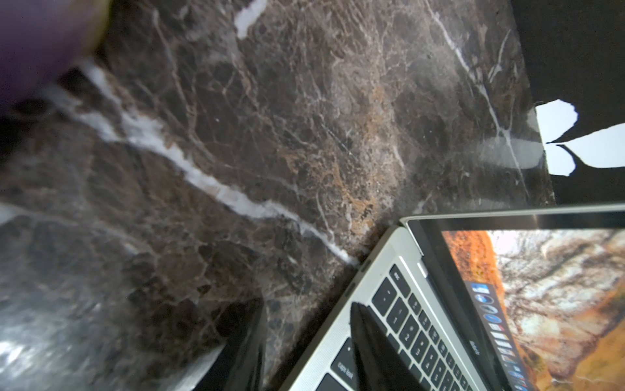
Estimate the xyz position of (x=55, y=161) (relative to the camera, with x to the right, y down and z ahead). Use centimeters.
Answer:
(-7.2, -0.8, 6.3)

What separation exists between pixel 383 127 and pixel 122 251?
0.445 feet

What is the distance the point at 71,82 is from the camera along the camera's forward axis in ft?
0.209

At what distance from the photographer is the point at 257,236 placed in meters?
0.095

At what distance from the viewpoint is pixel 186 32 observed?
0.078 meters

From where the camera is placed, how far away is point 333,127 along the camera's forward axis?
114mm

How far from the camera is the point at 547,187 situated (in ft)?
1.092

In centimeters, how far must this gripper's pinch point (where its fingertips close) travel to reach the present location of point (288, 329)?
1.7

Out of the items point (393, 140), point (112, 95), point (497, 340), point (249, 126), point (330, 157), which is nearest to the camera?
point (112, 95)

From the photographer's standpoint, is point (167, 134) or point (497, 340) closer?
point (167, 134)

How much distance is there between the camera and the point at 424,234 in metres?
0.132

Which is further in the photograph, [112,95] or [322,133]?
[322,133]

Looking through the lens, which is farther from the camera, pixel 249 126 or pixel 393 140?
pixel 393 140

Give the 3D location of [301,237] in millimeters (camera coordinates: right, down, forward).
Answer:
(-3, 21, 106)

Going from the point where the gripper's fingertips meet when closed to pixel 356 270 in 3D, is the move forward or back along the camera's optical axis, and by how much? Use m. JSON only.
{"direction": "forward", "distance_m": 0.031}

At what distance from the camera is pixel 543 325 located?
5.56 inches

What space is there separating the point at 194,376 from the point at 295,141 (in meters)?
0.098

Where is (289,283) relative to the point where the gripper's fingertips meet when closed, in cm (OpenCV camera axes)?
(-0.8, -0.9, 0.8)

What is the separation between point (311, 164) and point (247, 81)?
0.143 ft

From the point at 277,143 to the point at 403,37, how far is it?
11.1 centimetres

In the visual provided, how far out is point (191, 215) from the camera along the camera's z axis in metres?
0.082

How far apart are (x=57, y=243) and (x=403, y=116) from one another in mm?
168

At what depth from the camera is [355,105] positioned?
12.1 cm

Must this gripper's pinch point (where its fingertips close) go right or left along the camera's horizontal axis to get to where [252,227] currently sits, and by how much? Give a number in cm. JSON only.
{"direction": "left", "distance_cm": 2.3}

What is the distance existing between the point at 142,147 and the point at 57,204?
0.087ft

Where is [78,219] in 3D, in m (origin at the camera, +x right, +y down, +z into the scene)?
(-0.069, 0.008, 0.066)

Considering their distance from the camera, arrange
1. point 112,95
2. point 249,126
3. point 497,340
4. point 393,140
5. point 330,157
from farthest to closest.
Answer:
point 497,340 → point 393,140 → point 330,157 → point 249,126 → point 112,95
